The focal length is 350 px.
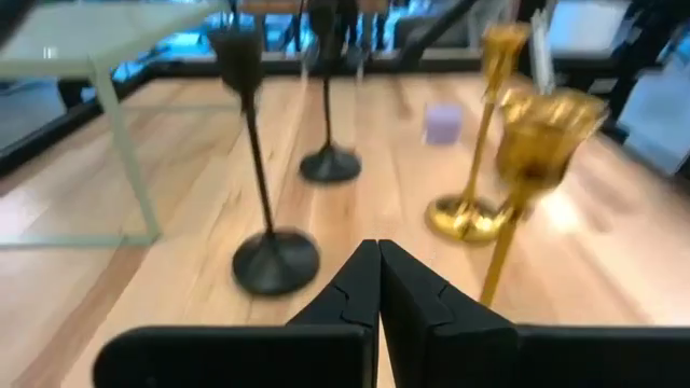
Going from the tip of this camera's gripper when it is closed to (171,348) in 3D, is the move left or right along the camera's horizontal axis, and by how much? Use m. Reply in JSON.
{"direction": "left", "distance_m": 0.028}

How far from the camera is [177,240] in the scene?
30.5 centimetres

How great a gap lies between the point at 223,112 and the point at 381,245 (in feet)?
1.688

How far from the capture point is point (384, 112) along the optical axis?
1.754 ft

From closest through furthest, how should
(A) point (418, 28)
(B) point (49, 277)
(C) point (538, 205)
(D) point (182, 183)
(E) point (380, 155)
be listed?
(B) point (49, 277)
(C) point (538, 205)
(D) point (182, 183)
(E) point (380, 155)
(A) point (418, 28)

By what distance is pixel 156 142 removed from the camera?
468 mm

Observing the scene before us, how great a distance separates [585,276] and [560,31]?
2.304 feet

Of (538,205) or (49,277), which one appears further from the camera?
(538,205)

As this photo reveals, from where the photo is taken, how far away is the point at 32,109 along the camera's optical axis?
2806 millimetres

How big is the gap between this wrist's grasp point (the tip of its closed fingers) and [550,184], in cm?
7.1

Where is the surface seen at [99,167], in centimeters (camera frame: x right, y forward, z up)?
(-29.7, 41.5, 3.6)

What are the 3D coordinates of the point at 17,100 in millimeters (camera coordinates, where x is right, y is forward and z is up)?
(-2838, 2978, 835)

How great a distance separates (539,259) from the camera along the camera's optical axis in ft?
0.915

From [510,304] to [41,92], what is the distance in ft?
13.915

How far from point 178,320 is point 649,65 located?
892 millimetres

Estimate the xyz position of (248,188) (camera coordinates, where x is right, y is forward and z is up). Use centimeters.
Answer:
(-10.5, 37.2, 1.0)

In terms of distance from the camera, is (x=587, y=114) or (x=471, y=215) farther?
(x=471, y=215)

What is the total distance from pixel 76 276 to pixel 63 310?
0.114ft

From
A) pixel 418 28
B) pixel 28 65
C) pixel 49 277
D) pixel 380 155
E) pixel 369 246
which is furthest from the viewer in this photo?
pixel 418 28

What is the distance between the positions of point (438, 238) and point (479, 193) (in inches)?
3.45

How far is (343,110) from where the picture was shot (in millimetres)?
546

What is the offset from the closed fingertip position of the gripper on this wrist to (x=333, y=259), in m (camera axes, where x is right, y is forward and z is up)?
(-0.021, 0.175, -0.031)

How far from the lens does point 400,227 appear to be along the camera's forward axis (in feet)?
1.030

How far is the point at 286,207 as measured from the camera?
34.3 centimetres

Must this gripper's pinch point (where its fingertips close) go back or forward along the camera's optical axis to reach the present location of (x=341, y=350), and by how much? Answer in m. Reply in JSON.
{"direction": "back", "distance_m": 0.074}

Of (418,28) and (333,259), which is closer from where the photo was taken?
(333,259)

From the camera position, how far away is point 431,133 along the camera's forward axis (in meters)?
0.440
